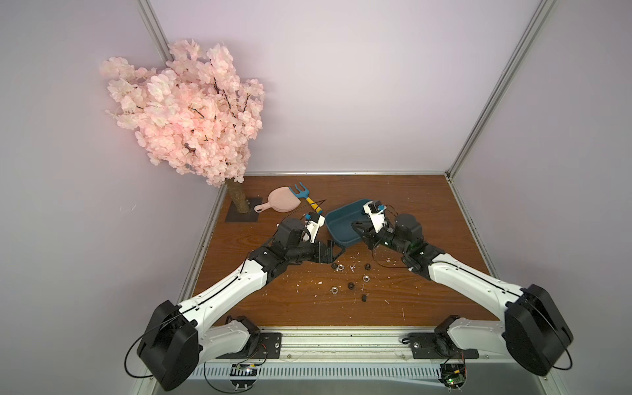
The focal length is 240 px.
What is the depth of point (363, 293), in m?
0.855
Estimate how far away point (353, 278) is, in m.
0.886
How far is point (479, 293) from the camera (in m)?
0.485
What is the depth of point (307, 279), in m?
0.889
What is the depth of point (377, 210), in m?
0.695
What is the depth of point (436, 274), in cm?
57.5
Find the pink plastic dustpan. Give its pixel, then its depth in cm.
(281, 199), 113.5 cm
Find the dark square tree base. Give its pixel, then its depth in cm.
(252, 215), 107.3 cm
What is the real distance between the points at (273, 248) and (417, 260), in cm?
37.5
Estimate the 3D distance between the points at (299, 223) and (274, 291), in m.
0.367
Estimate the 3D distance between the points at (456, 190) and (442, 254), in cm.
75.9
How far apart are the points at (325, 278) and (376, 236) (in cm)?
29.3
